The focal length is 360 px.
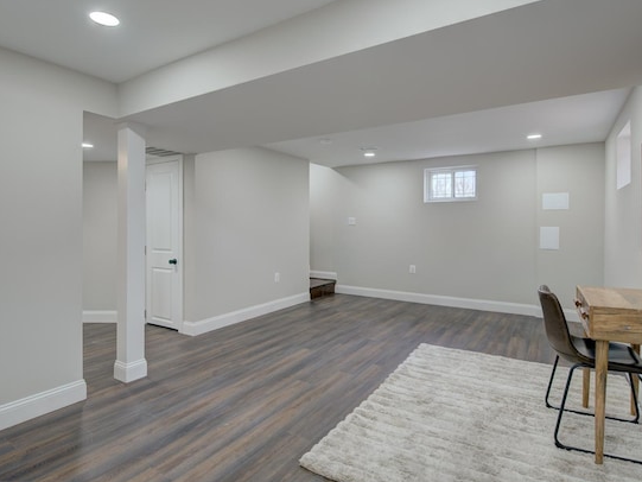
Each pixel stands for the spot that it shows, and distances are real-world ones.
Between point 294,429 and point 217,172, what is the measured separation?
3.29 meters

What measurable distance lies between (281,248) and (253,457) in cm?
382

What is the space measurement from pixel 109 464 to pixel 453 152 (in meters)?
5.50

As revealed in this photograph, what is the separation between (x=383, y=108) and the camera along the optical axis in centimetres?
264

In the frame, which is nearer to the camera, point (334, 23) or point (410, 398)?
point (334, 23)

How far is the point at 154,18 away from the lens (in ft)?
6.53

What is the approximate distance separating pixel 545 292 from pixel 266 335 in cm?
307

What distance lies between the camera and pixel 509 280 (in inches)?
219

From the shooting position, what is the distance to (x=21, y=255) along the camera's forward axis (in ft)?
8.20

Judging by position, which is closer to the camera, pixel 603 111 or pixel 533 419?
pixel 533 419

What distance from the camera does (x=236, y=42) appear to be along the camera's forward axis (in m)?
2.21

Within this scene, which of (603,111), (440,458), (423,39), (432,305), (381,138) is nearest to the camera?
(423,39)

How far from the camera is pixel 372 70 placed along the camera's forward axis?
1987mm

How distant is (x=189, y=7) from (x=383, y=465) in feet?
8.85

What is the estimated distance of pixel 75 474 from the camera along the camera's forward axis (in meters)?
2.01

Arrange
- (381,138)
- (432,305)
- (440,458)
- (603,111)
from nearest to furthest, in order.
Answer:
1. (440,458)
2. (603,111)
3. (381,138)
4. (432,305)

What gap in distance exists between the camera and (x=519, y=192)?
215 inches

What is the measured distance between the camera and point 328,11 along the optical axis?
6.11ft

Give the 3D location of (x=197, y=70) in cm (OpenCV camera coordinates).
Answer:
(-83, -115, 241)

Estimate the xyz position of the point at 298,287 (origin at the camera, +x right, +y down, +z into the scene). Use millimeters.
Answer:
(-381, 784, 6193)

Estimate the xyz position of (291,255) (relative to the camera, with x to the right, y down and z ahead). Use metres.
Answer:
(-0.49, 0.23, 5.99)

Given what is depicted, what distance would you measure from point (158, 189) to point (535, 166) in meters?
5.35
